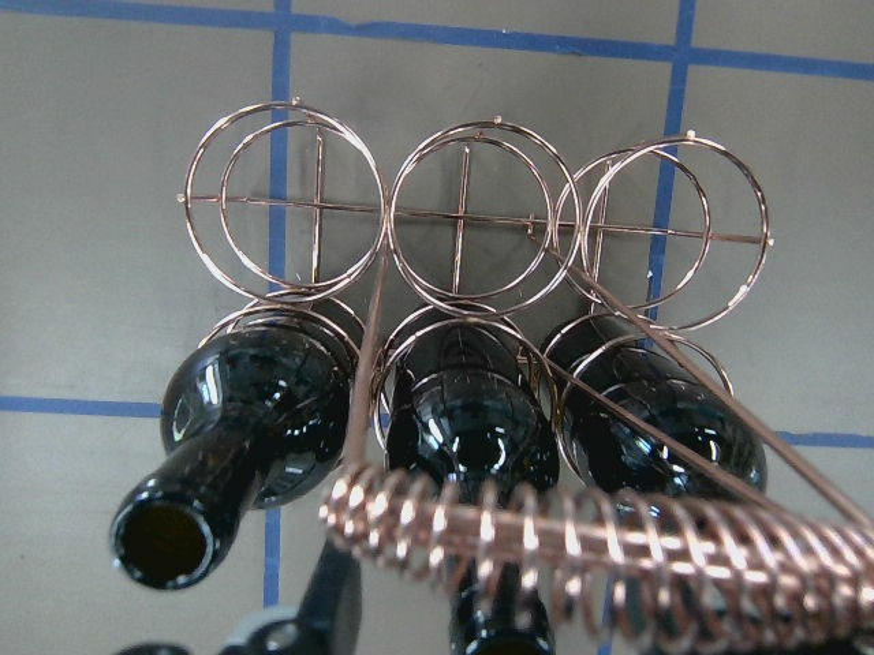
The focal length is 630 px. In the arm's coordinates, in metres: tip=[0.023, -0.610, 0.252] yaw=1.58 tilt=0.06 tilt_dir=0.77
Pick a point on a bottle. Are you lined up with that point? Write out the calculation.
Bottle: at (256, 403)
Going straight down, the gripper lands at: (487, 560)
Error right in the picture ≈ -0.073 m
Error up in the picture ≈ 0.025 m
Picture right, in the arm's axes = (cos(yaw), sin(yaw)) = (cos(1.58), sin(1.58)) = (-0.009, 1.000)
Picture up, in the arm's axes = (-sin(yaw), cos(yaw)) = (-1.000, -0.009)
Move = error right × picture right + error up × picture up = -0.073 × (-0.009, 1.000) + 0.025 × (-1.000, -0.009) = (-0.024, -0.073) m
Goal = tip + move = (0.023, -0.610) + (-0.024, -0.073) = (-0.001, -0.683) m
Distance to move = √((-0.024)² + (-0.073)²) = 0.077 m
Lined up (within 0.02 m)? 0.077 ≥ 0.02, so no
